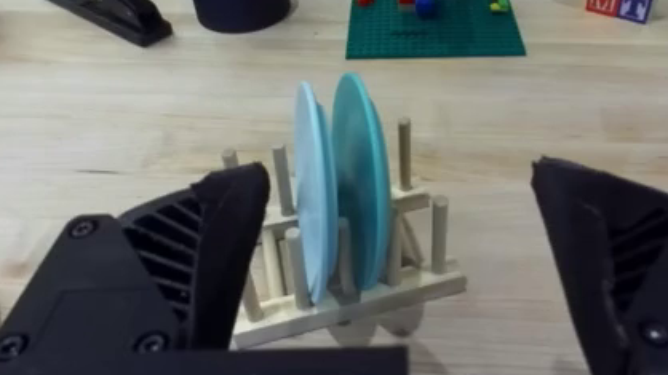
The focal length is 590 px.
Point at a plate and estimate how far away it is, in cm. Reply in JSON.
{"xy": [360, 146], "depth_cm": 27.4}
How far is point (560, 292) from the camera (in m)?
0.331
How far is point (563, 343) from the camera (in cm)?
30.7
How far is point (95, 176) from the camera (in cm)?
41.1
